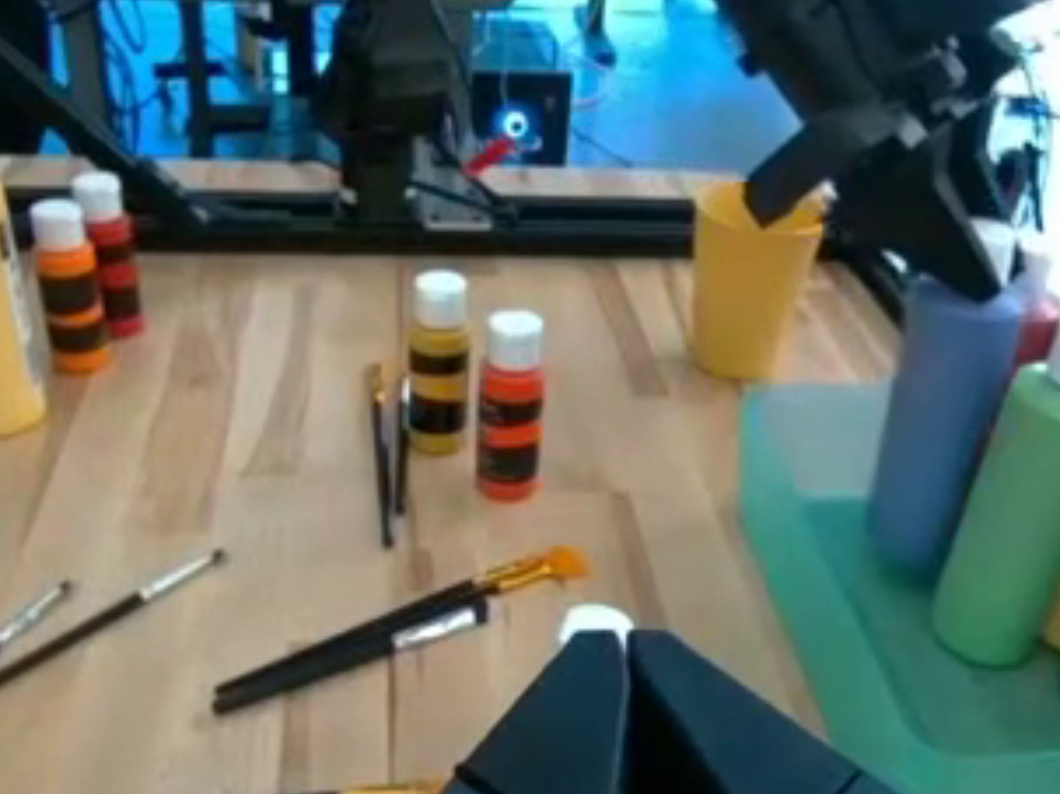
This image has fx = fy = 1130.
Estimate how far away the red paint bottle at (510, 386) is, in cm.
59.9
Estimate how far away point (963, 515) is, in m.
0.534
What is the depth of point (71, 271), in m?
0.643
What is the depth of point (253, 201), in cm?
85.3
